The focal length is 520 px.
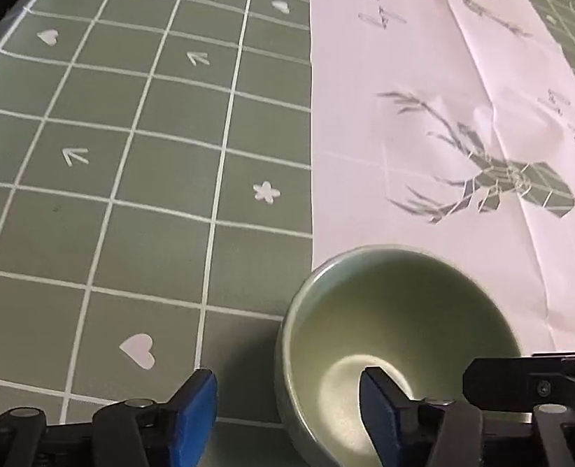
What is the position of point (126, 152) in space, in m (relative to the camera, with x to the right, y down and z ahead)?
(-0.083, -0.042, 0.259)

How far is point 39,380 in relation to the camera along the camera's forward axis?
18.3cm

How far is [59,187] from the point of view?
9.26 inches

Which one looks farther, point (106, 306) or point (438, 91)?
point (438, 91)

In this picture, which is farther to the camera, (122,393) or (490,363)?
(122,393)

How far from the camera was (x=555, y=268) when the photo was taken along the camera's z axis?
298 mm

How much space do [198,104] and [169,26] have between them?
0.080 meters

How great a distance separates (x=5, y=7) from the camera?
32.9cm

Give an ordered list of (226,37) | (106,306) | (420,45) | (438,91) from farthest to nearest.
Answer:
(420,45) → (438,91) → (226,37) → (106,306)

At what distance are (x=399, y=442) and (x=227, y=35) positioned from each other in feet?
0.990

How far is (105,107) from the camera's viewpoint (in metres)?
0.272

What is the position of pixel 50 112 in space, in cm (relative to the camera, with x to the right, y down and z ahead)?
(-12.9, -6.7, 26.0)

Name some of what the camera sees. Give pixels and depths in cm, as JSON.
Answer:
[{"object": "tablecloth", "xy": [146, 140], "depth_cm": 26.6}, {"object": "green bowl", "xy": [399, 347], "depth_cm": 20.8}]

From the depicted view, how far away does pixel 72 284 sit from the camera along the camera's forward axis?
0.690 feet

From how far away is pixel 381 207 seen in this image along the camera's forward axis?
0.933ft

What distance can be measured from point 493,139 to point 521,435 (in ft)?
1.000

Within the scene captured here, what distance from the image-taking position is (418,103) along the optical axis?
351 mm
